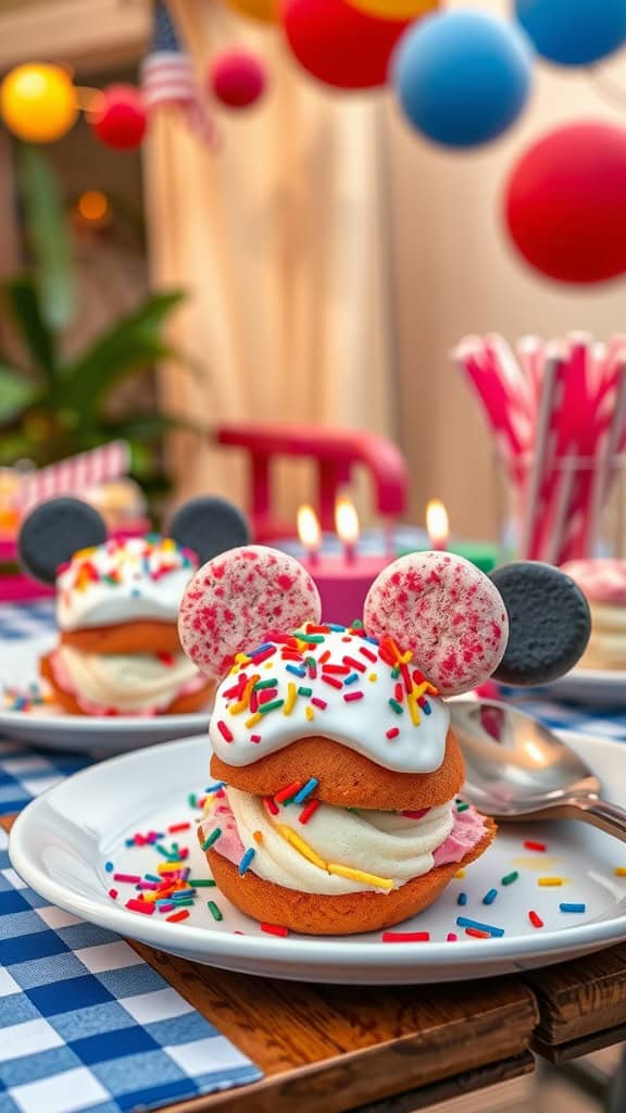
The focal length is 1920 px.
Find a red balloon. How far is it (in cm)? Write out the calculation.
Pixel: (120, 117)
Edge pixels: (120, 149), (121, 85)
Apparent span = √((121 − 120)² + (149 − 85)²) = 64 px
Actual span ≈ 12.9 cm
Distance from the camera = focal length × actual span / apparent span = 1920 × 12.9 / 64 = 387.0 cm
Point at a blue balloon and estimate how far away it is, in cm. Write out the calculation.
Pixel: (461, 76)
Edge pixels: (395, 85), (530, 70)
Apparent span = √((530 − 395)² + (85 − 70)²) = 136 px
Actual span ≈ 18.6 cm
Distance from the camera = focal length × actual span / apparent span = 1920 × 18.6 / 136 = 262.6 cm
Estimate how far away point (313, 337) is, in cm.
477.7
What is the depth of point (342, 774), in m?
1.39
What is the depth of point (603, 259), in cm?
255.5
